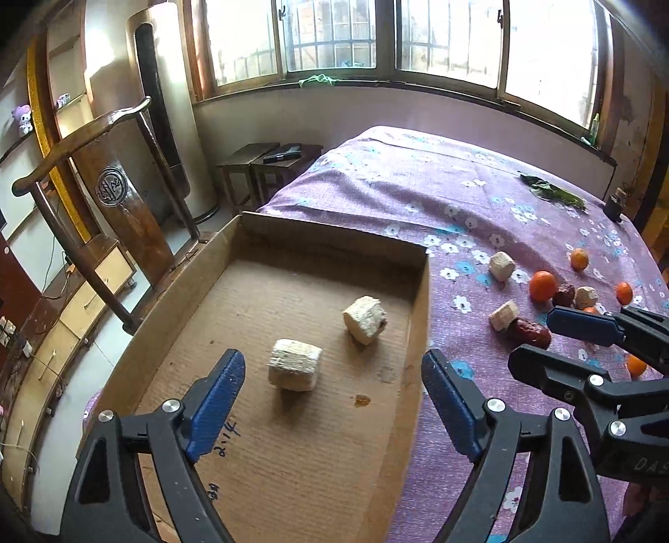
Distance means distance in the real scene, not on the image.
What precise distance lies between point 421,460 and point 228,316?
19.9 centimetres

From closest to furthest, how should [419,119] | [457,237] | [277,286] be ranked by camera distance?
1. [277,286]
2. [457,237]
3. [419,119]

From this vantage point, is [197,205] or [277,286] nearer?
[277,286]

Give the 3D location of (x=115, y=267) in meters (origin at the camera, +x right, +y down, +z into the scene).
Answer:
(-1.294, -0.082, 1.116)

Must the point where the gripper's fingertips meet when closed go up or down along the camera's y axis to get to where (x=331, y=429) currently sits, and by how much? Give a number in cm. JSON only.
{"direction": "down", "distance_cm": 6.6}

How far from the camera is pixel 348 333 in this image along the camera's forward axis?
0.687ft

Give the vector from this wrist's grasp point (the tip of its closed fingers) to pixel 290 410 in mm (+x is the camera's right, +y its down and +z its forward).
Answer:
(-30, 56, 33)

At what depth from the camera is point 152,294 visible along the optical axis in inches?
23.47

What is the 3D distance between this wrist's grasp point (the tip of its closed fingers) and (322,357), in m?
0.068

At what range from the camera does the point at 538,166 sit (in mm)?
906

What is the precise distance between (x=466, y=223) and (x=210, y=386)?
1.120ft

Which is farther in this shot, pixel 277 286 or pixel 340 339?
pixel 277 286

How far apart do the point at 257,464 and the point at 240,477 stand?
16mm

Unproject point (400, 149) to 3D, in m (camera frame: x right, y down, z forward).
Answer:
(0.154, -0.305, 0.522)

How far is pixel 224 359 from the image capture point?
100mm

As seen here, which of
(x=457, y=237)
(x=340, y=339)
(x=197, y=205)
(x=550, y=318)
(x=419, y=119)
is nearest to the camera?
(x=550, y=318)

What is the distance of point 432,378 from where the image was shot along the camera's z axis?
98 millimetres

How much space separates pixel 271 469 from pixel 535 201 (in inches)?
22.98

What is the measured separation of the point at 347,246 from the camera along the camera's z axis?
0.862 ft

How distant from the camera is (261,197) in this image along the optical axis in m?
1.406

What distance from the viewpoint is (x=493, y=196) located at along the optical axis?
37.6 cm

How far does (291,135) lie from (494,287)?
4.990 feet

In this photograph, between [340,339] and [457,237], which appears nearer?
[340,339]

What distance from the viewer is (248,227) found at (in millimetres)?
277

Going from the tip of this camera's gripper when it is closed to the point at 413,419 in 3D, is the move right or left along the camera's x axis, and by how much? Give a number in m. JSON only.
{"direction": "right", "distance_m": 0.048}

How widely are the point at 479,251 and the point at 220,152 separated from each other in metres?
1.915

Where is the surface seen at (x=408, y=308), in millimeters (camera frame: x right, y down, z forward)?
(68, 24, 227)
